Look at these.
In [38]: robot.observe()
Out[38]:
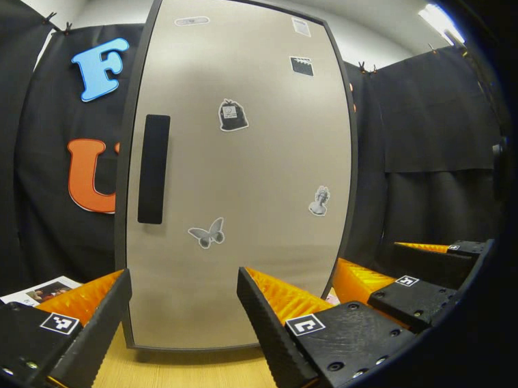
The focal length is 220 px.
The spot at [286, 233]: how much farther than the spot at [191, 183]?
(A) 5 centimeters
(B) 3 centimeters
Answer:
A
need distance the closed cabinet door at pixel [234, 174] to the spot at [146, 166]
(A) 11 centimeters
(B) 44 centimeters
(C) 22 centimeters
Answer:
A
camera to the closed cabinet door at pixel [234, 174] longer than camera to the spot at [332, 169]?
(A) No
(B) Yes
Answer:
A
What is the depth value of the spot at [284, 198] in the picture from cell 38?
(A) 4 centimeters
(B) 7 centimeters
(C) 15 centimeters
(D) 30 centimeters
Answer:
D
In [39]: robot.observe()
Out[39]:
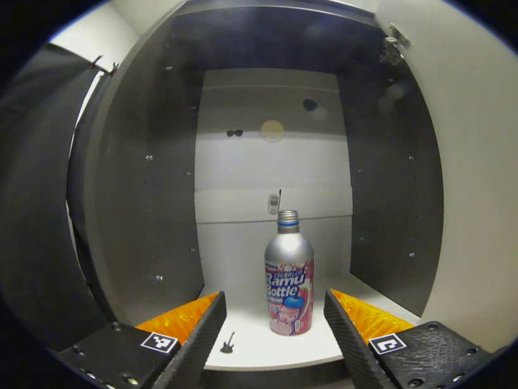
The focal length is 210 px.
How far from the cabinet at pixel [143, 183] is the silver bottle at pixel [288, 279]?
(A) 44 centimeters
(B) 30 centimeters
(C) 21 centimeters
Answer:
C
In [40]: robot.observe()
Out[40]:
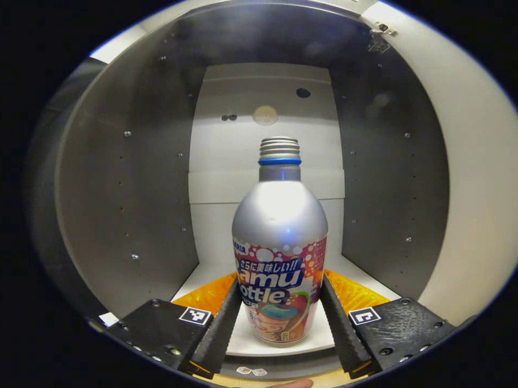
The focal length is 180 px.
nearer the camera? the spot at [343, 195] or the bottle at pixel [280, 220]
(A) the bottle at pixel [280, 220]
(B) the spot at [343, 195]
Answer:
A
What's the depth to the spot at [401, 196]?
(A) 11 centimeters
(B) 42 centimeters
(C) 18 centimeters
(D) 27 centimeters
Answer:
C
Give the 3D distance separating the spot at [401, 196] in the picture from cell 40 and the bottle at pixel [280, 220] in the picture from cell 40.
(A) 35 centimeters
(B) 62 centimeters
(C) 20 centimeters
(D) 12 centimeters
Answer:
C
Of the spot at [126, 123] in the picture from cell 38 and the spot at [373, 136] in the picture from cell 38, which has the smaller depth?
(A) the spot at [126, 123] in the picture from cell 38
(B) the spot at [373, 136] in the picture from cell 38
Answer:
A
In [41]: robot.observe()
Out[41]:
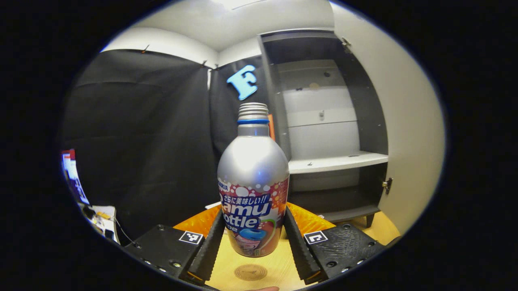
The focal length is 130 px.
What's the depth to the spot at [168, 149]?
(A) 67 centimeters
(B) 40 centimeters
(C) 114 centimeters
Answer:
A
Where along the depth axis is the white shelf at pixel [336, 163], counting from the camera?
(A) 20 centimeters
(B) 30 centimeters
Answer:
B
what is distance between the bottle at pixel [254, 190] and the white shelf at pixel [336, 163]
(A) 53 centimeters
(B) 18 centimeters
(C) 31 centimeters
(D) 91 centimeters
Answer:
C
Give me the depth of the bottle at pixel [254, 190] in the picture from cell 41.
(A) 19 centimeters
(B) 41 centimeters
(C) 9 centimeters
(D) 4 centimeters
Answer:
C
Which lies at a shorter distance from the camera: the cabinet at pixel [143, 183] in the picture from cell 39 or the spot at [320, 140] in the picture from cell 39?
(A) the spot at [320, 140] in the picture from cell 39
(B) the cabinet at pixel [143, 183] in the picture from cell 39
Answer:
B
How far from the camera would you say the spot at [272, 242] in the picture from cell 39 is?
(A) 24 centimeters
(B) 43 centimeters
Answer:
A
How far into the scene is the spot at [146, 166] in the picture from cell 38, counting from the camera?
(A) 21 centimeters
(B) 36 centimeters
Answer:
A
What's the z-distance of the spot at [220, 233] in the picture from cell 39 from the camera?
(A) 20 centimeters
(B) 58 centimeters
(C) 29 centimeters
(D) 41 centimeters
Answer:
D
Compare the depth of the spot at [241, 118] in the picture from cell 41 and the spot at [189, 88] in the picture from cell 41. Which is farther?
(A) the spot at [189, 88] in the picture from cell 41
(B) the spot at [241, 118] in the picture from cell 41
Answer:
A
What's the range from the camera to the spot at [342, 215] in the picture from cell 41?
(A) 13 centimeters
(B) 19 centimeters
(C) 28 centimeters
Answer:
C
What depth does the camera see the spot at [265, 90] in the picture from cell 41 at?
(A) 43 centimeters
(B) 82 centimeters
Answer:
B
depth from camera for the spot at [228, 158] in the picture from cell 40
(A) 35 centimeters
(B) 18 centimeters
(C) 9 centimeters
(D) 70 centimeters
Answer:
A
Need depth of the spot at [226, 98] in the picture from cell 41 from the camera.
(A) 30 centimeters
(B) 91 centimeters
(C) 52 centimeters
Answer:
B
